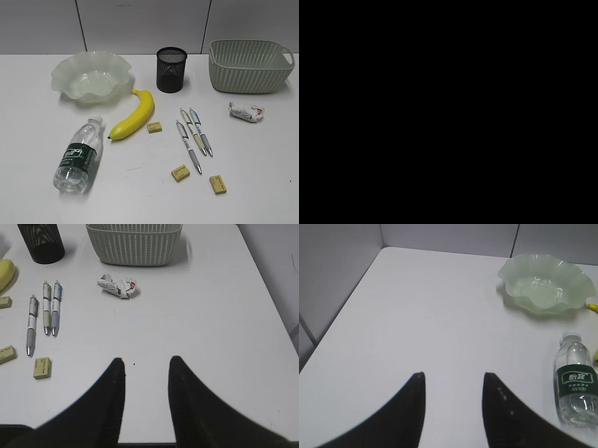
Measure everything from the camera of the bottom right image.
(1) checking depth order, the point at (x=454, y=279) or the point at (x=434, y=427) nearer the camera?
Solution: The point at (x=434, y=427)
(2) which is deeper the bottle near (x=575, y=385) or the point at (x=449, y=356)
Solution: The point at (x=449, y=356)
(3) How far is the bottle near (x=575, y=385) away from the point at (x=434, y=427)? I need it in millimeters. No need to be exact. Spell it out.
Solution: Two hundred twenty millimetres
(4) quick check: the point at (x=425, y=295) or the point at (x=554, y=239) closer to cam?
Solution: The point at (x=425, y=295)
